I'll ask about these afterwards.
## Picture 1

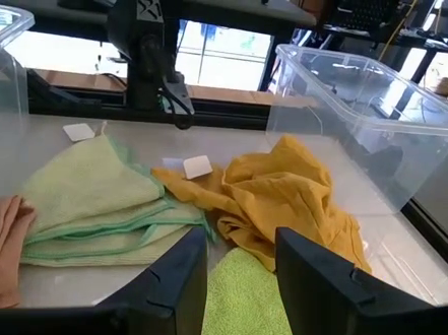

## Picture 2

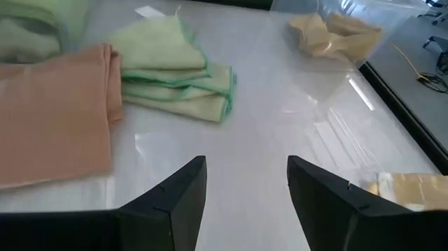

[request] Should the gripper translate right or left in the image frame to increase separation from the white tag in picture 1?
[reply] Right
